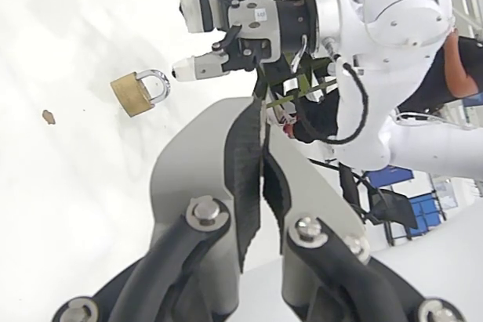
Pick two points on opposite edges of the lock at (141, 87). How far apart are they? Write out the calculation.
True span ~ 4.4 cm
Edge pixels: (134, 72), (152, 108)
Span in the image = sqrt((152 - 134)**2 + (108 - 72)**2) = 40 px
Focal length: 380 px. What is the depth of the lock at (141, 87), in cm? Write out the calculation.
Distance = focal length * true span / span in the image = 380 * 4.4 / 40 = 41.8 cm
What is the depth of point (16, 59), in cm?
31.1
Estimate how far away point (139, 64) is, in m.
0.474
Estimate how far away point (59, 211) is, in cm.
30.4
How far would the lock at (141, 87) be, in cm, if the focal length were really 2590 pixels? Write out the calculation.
Distance = focal length * true span / span in the image = 2590 * 4.4 / 40 = 284.9 cm
